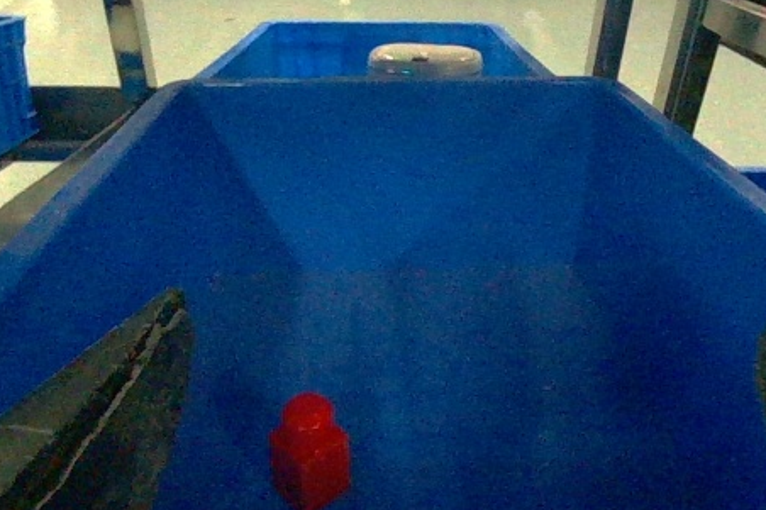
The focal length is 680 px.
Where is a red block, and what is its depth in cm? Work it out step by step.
Position in the image: (312, 453)
Edge pixels: (272, 471), (346, 434)
Apparent size = √((346 - 272)² + (471 - 434)²) = 83 px
Physical size ≈ 4.5 cm
Depth = focal length · physical size / apparent size = 680 · 4.5 / 83 = 36.9 cm
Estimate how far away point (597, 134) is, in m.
0.546
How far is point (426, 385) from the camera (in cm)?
45.7
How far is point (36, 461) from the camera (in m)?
0.065
